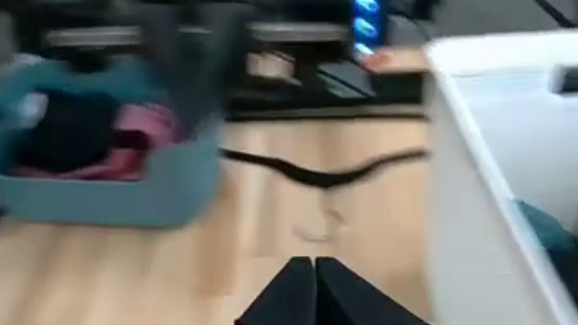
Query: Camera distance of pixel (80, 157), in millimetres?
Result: 561 mm.
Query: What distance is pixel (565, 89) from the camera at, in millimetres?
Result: 429 mm.
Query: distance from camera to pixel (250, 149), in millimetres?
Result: 686 mm.
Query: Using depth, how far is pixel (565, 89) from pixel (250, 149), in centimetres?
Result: 37.4 cm.
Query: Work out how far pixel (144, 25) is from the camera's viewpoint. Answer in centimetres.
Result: 29.8 cm.
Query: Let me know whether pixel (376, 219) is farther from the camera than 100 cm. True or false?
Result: False.
